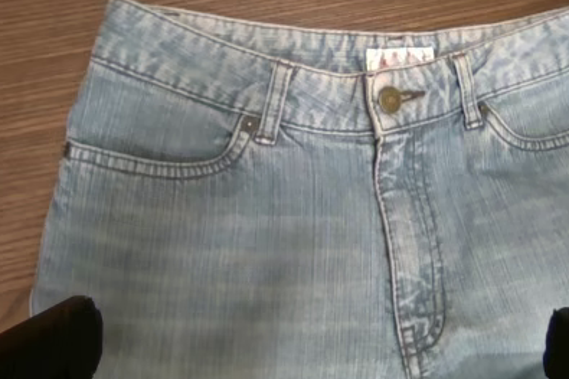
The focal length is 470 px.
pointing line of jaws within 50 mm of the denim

Nope

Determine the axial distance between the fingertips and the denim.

175 mm

